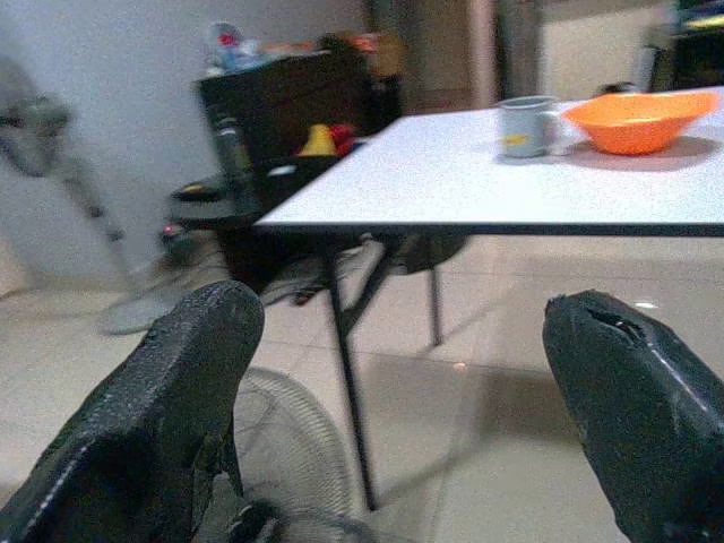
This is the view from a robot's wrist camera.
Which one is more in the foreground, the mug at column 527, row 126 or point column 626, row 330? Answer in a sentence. Between the mug at column 527, row 126 and point column 626, row 330, the lens is nearest to point column 626, row 330.
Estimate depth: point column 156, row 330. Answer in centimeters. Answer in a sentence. Looking through the camera, point column 156, row 330 is about 7.7cm away.
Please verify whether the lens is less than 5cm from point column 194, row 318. nope
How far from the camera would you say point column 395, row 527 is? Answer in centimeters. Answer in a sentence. The z-distance from the camera to point column 395, row 527 is 86.4cm.
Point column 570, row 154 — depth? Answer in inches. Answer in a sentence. The estimated depth of point column 570, row 154 from the camera is 25.8in.
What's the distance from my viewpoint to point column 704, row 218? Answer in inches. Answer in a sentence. In camera coordinates, point column 704, row 218 has a depth of 16.7in.
